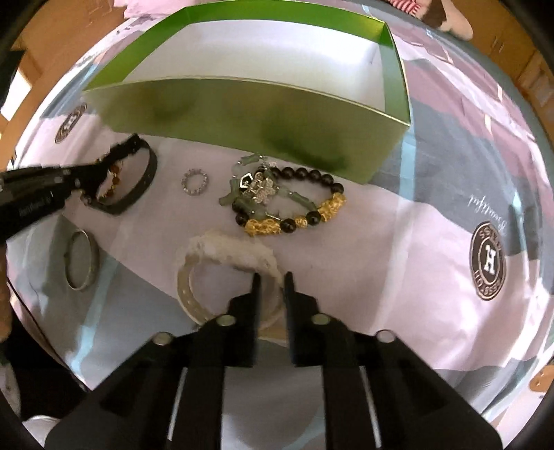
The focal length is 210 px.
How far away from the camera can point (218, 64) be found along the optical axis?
200 millimetres

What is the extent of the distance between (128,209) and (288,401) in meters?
0.20

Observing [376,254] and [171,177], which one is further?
[171,177]

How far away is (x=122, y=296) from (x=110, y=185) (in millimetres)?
105

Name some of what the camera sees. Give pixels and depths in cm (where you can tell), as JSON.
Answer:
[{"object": "green box", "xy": [242, 114], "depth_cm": 12.0}, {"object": "small silver ring", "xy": [195, 182]}, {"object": "cream white bracelet", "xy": [225, 249]}, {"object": "silver bangle", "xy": [81, 262]}]

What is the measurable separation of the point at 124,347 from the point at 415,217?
0.26 m

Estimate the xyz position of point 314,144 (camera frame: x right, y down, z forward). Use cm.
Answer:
(2.6, -5.2, 12.9)

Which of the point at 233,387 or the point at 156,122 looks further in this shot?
the point at 156,122

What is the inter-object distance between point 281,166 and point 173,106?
94 mm

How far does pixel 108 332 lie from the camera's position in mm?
123

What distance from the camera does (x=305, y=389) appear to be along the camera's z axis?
0.11 meters

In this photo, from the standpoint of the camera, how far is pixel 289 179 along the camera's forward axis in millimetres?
155

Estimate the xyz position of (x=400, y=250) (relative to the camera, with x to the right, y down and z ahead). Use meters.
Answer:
(0.094, 0.018, 0.137)

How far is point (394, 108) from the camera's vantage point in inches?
4.27

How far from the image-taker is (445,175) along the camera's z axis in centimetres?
15.5

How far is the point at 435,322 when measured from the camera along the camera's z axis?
0.397 ft

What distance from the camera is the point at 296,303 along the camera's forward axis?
0.291 feet

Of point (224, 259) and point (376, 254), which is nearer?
point (224, 259)
